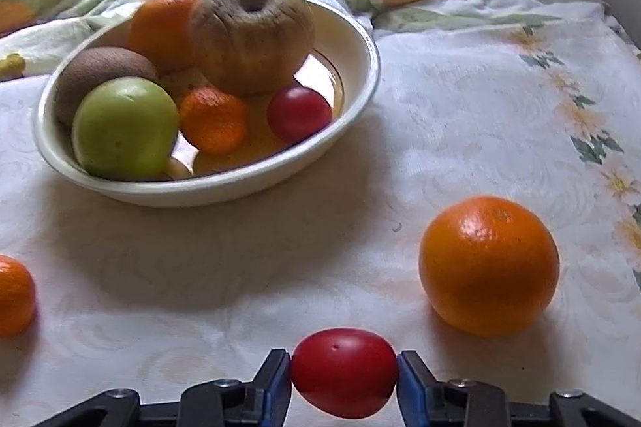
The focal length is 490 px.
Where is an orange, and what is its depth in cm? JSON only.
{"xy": [487, 264], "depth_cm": 16.8}
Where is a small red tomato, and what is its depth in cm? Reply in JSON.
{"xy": [346, 370], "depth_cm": 12.7}
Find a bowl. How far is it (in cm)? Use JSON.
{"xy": [342, 66], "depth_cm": 27.8}
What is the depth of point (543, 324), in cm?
19.5
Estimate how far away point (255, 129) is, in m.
0.25
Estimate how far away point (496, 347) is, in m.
0.19
